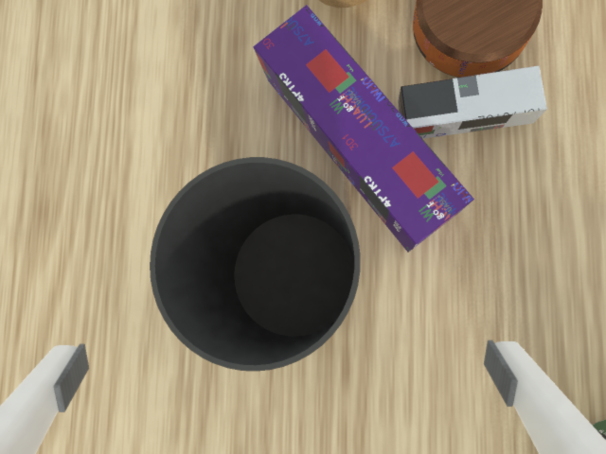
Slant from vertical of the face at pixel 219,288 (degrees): 1 deg
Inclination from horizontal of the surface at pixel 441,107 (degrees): 0 deg
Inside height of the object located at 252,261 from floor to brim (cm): 14.2 centimeters
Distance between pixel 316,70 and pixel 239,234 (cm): 12.1 centimeters
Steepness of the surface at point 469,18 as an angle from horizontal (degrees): 0 deg
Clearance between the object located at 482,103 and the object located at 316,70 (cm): 0.4 centimeters
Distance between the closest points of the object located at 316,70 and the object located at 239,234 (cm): 2.7 centimeters
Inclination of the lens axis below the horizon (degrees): 80 deg
